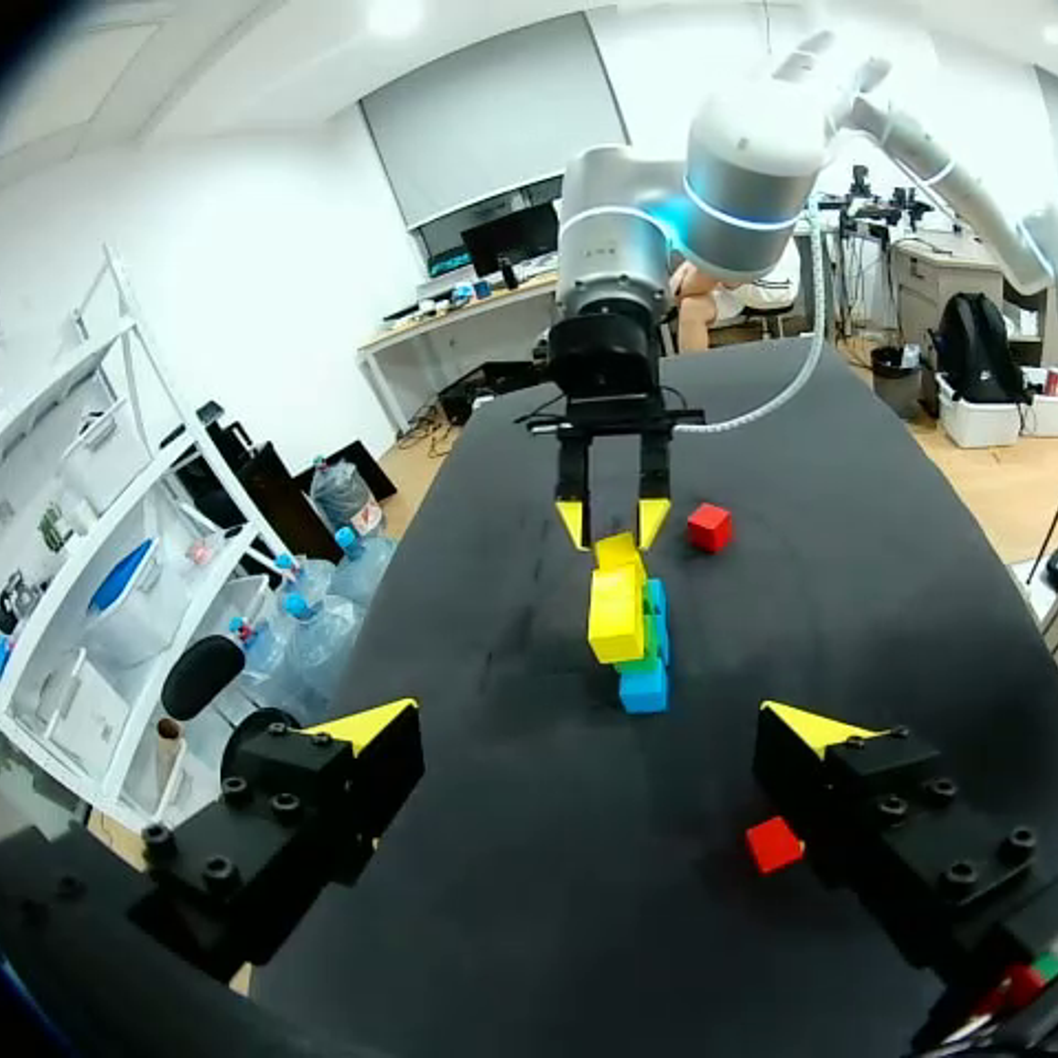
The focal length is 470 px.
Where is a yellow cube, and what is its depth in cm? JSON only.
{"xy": [616, 594], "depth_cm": 30.9}
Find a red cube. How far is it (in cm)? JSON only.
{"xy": [708, 527], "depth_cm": 41.7}
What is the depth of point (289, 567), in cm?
132.1
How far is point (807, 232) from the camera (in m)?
1.989
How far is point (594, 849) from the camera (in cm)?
26.1
